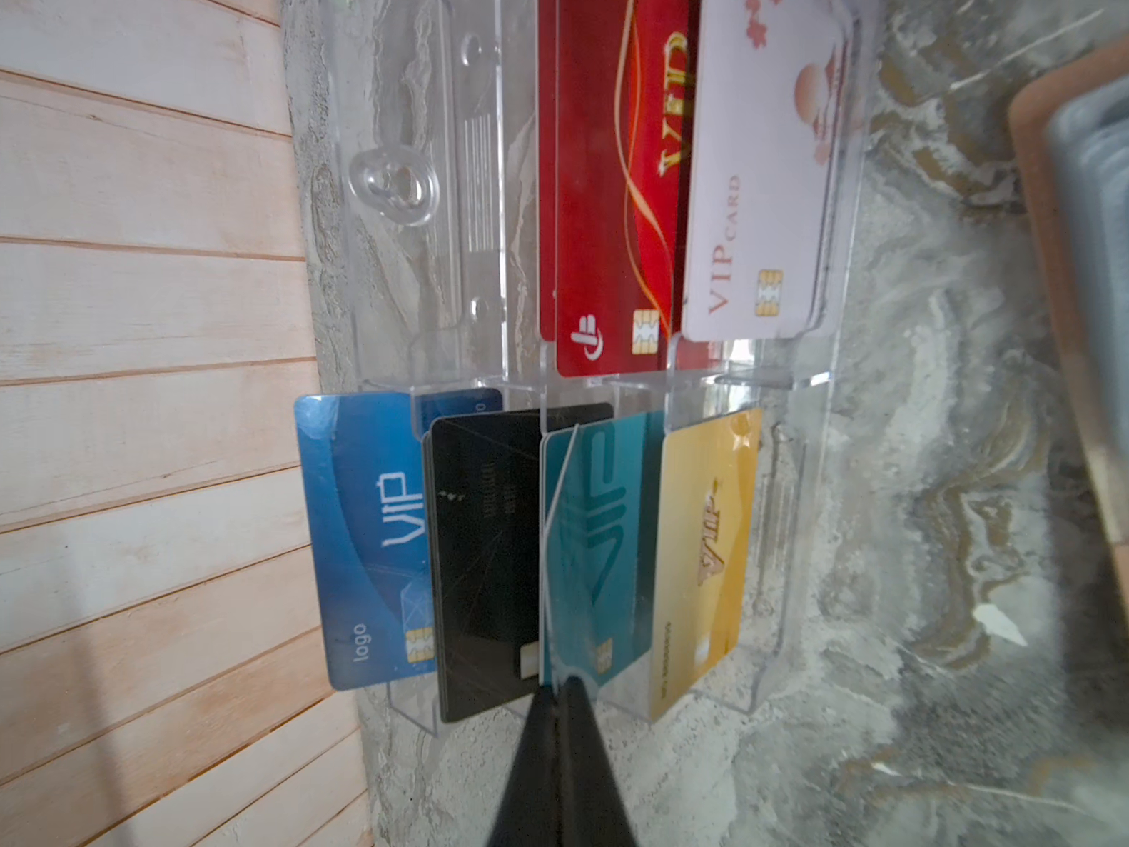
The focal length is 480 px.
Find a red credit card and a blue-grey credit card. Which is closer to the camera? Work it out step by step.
Red credit card: pixel (612, 41), depth ≈ 11.0 cm
Blue-grey credit card: pixel (355, 431), depth ≈ 13.2 cm
Comparison: 11.0 < 13.2
Closer: red credit card
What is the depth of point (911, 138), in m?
0.128
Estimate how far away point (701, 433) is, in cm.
13.8
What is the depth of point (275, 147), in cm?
33.9
